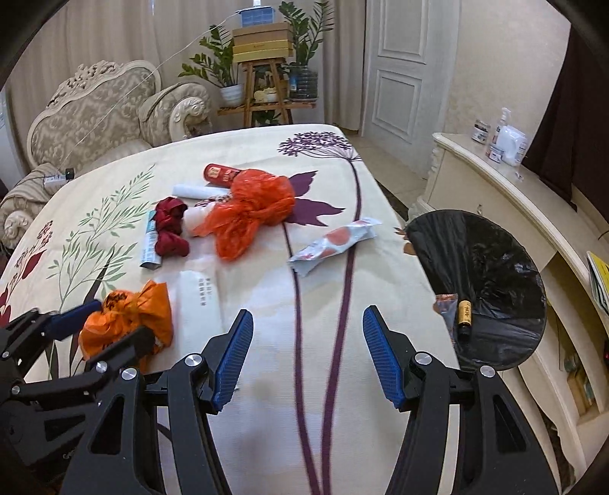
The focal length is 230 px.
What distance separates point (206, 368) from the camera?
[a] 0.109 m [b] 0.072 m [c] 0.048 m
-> [b]
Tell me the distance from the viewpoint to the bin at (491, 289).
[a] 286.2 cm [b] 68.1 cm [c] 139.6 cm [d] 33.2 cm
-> [d]
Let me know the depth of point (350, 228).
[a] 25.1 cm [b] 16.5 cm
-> [b]
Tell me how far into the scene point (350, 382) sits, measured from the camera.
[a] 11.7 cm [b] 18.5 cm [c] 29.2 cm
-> [a]
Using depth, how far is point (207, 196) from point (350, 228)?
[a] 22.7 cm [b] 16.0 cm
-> [b]
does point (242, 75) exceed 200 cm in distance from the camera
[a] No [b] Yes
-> [a]
